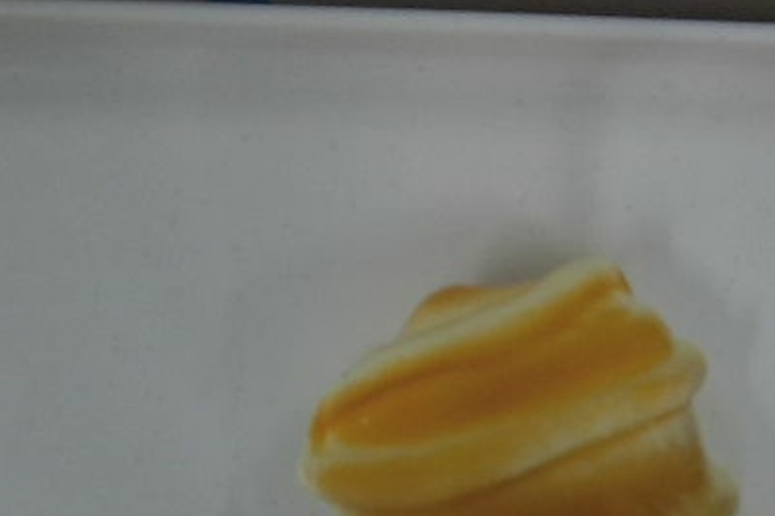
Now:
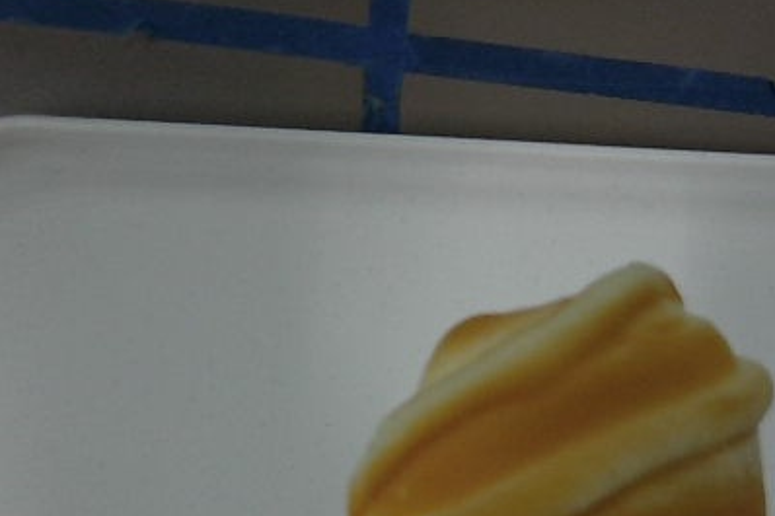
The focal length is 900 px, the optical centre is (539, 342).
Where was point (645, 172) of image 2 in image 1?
[663, 63]
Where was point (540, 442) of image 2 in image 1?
moved
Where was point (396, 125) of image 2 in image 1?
out of view
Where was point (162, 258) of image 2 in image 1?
out of view
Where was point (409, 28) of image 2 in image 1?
out of view
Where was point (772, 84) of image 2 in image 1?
out of view
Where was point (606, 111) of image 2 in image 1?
out of view
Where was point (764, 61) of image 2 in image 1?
out of view
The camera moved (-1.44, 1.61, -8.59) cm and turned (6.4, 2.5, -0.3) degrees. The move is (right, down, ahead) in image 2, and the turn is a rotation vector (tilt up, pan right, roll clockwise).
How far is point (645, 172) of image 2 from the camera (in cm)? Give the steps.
Match in image 1: (663, 63)
Lens distortion: small
With the camera's turn undone = (663, 63) rotated by (-6.4, -2.5, 0.3) degrees = (621, 172)
Parallax in x = 621 - 645 = -24 px
Pixels from centre = 621 - 539 = 82 px
Depth = (focal length × move right - pixels from centre × move ahead) / parallax = (900 × (-1.44) - 82 × (-8.59)) / (-24) = (-1296 - (-704.38)) / (-24) = -591.62 / (-24) = 24.7 cm
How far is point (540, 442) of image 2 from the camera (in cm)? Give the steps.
Match in image 1: it moved, so can't triangulate
Depth by eye ≈ 11.0 cm
